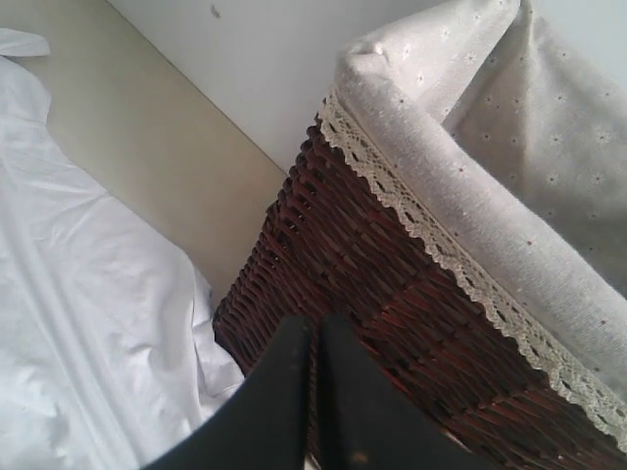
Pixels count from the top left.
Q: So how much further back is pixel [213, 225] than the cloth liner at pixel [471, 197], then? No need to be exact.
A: around 0.37 metres
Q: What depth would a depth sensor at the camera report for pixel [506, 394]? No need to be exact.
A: around 0.29 metres
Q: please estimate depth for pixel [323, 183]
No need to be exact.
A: around 0.32 metres
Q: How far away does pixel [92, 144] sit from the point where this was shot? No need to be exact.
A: around 0.61 metres
